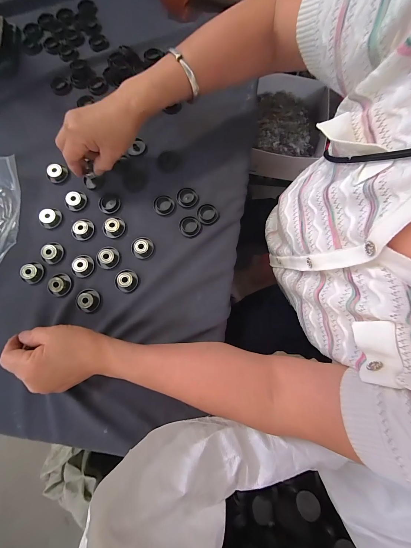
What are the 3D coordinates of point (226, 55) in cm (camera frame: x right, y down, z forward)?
(2.6, -26.9, 27.7)

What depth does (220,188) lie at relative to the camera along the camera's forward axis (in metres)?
0.366

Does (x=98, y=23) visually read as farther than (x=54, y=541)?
No

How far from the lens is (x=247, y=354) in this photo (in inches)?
11.49

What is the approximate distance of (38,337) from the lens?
0.266 m

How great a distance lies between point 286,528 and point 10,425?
42.0 centimetres

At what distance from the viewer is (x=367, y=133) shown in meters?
0.198

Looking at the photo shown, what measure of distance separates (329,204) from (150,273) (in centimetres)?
24.4

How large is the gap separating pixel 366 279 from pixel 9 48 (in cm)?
66.7

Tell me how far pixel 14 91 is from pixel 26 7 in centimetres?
18.8

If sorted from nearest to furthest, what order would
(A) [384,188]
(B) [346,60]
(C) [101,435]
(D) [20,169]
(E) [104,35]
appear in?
1. (A) [384,188]
2. (B) [346,60]
3. (C) [101,435]
4. (D) [20,169]
5. (E) [104,35]

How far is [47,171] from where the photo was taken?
35.8cm

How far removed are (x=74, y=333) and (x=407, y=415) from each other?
32.7 cm

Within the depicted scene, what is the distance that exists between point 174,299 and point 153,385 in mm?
116

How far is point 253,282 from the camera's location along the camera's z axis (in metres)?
0.844

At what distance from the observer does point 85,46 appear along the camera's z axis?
424 millimetres

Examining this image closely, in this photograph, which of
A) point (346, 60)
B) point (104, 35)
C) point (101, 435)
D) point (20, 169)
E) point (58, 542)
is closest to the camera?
point (346, 60)

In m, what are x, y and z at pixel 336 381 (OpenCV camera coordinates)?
(0.142, 0.117, 0.247)

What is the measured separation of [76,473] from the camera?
630 millimetres

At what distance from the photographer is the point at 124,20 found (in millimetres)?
438

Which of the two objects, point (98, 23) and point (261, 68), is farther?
point (98, 23)

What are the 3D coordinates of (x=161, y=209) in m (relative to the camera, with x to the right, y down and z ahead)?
(-0.068, -0.100, 0.351)

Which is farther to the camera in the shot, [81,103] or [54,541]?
[54,541]
